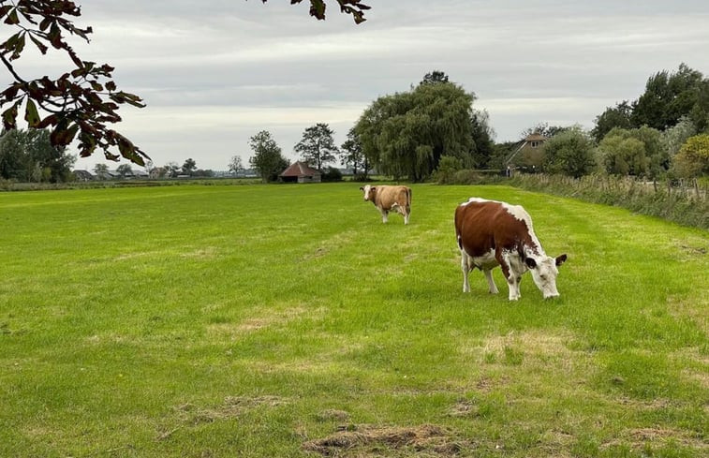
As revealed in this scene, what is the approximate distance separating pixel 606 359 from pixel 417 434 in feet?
10.8

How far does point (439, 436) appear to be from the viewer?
588cm

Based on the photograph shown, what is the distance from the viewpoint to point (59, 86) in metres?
3.65

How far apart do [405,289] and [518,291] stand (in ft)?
7.36

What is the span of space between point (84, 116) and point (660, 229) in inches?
890

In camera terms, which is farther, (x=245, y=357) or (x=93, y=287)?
(x=93, y=287)

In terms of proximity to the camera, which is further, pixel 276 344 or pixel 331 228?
pixel 331 228

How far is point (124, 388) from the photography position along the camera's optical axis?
752 centimetres

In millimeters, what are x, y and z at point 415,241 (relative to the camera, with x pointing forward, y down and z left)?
(21438, 374, -1870)

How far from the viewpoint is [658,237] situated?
67.9ft

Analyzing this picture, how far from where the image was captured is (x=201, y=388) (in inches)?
294

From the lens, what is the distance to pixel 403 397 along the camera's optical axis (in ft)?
22.8

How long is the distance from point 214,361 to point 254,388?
1363mm

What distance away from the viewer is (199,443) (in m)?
5.89

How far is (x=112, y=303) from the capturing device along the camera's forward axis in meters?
12.6

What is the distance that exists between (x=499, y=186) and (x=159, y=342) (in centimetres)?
5858

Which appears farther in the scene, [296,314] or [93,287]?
[93,287]

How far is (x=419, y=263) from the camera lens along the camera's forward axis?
54.7 ft

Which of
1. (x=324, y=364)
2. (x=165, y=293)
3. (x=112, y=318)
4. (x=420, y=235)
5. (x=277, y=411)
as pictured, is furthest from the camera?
(x=420, y=235)

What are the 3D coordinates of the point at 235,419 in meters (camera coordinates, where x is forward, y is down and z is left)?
(6.42, 1.75, 1.09)

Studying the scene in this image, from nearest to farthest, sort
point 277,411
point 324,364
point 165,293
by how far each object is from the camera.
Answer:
1. point 277,411
2. point 324,364
3. point 165,293

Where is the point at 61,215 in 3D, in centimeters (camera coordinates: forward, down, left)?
(3694, -69, 1552)

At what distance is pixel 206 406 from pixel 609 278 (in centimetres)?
957
